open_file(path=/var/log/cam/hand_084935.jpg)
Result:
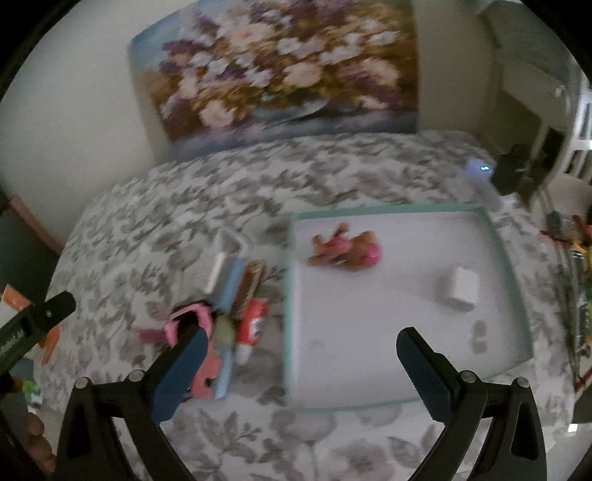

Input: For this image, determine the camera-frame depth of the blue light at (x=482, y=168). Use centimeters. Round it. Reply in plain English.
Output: I'd say 29 cm.
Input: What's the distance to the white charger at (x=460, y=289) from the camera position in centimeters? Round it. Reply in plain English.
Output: Approximately 20 cm.
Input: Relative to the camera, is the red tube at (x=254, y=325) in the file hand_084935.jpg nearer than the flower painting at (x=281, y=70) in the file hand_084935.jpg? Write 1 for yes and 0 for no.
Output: 1
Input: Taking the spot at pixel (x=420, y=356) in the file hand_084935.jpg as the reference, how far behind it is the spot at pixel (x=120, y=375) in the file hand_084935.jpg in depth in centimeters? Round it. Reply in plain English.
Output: Looks like 15 cm.
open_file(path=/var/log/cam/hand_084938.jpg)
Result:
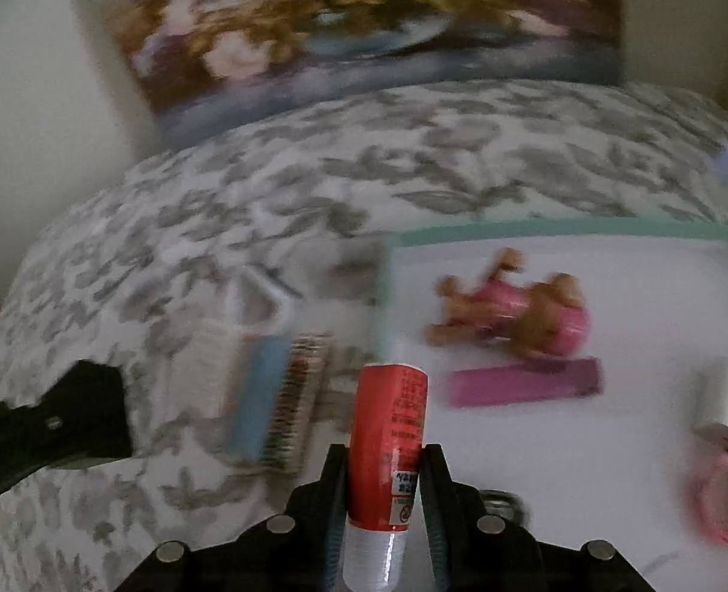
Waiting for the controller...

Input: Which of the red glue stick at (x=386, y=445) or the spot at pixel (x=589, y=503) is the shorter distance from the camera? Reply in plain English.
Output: The red glue stick at (x=386, y=445) is nearer.
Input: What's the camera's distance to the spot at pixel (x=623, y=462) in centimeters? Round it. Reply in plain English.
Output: That's 14 cm.
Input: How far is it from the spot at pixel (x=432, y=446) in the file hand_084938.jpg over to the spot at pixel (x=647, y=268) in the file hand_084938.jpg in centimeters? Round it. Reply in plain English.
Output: Looks like 19 cm.
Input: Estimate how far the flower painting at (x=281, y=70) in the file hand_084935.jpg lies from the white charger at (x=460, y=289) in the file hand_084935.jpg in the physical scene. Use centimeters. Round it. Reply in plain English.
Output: Looks like 47 cm.
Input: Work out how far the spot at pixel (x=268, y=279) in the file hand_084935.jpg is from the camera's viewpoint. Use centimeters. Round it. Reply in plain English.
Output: Estimated at 28 cm.
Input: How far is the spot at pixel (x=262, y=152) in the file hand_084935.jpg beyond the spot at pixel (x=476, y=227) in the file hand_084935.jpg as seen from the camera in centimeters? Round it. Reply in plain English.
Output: About 17 cm.
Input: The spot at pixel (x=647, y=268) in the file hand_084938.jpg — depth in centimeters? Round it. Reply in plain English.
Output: 18 cm.
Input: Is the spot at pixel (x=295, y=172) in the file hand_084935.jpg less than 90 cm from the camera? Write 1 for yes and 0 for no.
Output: 1
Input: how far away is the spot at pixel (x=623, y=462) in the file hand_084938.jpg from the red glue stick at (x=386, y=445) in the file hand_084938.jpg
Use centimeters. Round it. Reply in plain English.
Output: Roughly 13 cm in a straight line.
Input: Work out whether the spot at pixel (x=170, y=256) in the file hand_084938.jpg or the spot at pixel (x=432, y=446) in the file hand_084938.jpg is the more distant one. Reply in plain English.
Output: The spot at pixel (x=170, y=256) in the file hand_084938.jpg is the more distant one.
